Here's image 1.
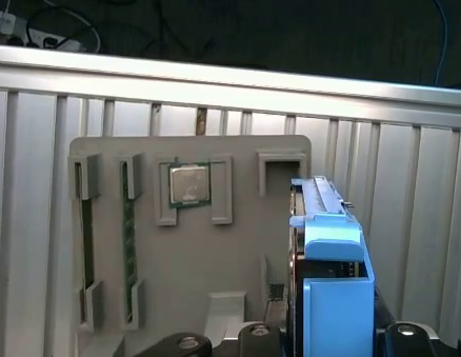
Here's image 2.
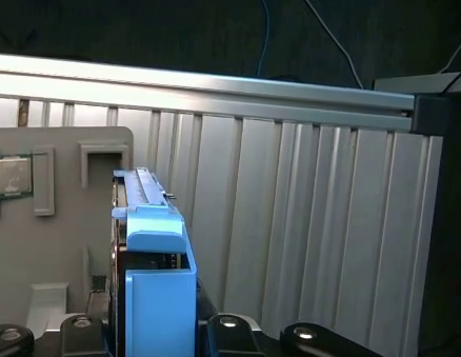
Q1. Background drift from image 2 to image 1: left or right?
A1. right

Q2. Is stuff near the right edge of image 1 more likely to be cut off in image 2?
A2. no

